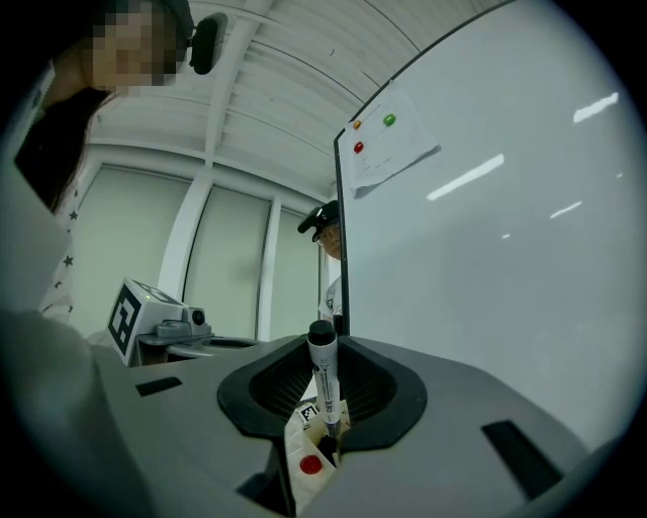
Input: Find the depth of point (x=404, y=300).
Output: about 19.2 cm
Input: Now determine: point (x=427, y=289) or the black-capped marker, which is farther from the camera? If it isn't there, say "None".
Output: point (x=427, y=289)
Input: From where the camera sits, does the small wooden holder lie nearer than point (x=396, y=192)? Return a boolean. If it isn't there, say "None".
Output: None
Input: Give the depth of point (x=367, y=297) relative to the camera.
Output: about 25.0 cm
